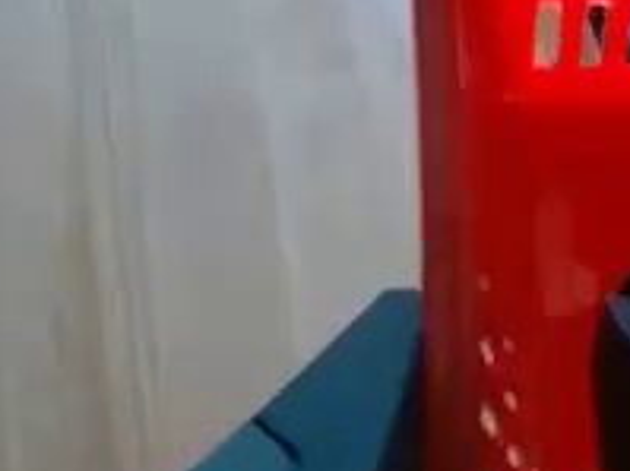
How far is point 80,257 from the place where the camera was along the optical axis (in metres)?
0.332

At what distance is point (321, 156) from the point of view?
39.1cm

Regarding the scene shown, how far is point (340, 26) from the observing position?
1.411 feet

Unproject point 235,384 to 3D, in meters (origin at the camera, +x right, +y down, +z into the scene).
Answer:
(-0.024, 0.046, 0.332)

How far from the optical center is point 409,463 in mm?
82

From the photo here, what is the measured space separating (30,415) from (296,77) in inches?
6.67

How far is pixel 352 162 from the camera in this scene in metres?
0.396

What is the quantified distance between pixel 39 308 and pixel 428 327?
0.243m

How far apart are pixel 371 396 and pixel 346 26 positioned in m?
0.366

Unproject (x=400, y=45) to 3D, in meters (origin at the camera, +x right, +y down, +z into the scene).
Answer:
(0.038, -0.082, 0.439)

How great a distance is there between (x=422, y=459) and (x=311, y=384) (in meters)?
0.013

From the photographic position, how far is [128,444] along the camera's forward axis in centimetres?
31.0

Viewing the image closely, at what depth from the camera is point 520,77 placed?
0.169 m

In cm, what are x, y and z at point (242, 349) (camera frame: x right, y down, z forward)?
(-2.2, 3.6, 33.9)

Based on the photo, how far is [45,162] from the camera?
34.4 cm

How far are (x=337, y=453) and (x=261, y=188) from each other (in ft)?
1.001

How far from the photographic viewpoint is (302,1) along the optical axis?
428mm
